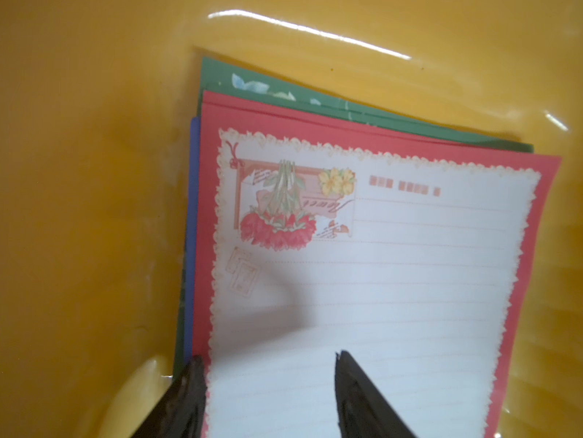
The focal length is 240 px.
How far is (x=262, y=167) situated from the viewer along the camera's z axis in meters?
0.094

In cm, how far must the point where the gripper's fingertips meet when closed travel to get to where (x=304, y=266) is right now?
3.7

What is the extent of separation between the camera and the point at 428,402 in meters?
0.131

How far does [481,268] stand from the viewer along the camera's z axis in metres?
0.132

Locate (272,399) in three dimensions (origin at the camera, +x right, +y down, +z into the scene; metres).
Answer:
(-0.009, 0.074, 0.105)

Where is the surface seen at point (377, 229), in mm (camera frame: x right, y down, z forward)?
(38, 5, 112)

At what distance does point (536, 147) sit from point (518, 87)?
0.108 ft

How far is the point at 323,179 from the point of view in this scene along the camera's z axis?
0.102 m

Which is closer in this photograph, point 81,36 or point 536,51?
point 81,36

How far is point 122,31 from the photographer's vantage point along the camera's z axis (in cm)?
7.4

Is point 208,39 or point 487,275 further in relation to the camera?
point 487,275

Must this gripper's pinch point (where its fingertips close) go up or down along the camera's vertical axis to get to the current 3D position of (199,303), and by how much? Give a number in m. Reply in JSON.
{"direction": "up", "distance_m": 0.022}

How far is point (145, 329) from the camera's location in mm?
93

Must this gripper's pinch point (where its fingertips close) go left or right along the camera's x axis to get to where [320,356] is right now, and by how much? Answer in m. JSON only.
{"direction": "right", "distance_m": 0.021}

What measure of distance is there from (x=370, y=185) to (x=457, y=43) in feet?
0.220

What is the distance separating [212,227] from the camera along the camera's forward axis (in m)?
0.091

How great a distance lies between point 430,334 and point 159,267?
131 millimetres

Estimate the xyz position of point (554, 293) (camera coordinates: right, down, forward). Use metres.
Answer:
(0.133, 0.036, 0.137)

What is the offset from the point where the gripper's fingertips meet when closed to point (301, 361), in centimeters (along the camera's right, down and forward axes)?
(1.2, 0.7, 1.4)

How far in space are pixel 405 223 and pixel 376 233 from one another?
0.050ft

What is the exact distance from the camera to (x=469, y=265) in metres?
0.129

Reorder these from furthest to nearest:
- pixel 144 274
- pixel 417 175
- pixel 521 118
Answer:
1. pixel 521 118
2. pixel 417 175
3. pixel 144 274

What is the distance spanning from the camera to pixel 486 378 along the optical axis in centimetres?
14.2

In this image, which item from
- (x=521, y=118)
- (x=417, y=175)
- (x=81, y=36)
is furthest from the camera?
(x=521, y=118)

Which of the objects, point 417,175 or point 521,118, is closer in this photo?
point 417,175

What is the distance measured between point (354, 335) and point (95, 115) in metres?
0.129

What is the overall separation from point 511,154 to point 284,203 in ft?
0.373
